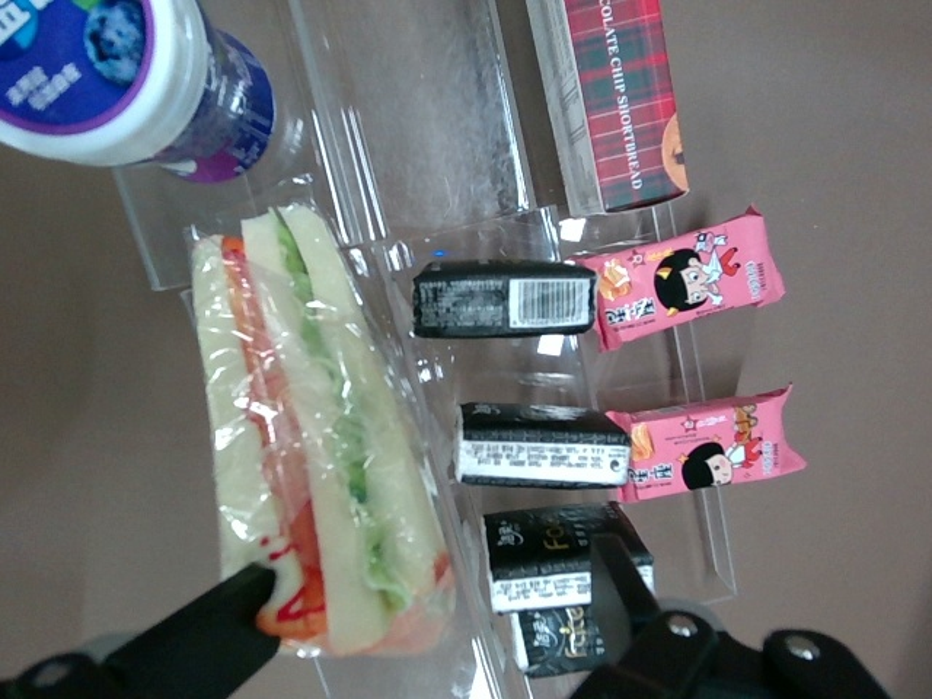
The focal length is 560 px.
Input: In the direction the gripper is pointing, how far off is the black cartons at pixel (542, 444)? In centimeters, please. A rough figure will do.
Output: Still 8 cm.
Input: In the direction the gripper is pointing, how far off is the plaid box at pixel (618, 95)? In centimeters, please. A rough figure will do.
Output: Still 10 cm.
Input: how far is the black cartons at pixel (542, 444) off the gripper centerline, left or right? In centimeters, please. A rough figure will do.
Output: Estimate: 4 cm to the right.
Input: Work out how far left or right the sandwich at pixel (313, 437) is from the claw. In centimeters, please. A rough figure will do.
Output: Maybe 3 cm to the left.
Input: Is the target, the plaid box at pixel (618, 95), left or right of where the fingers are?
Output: Should be right.
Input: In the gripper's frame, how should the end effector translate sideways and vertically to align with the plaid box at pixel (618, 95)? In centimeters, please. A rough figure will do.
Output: Move the gripper 7 cm to the right and 15 cm up.
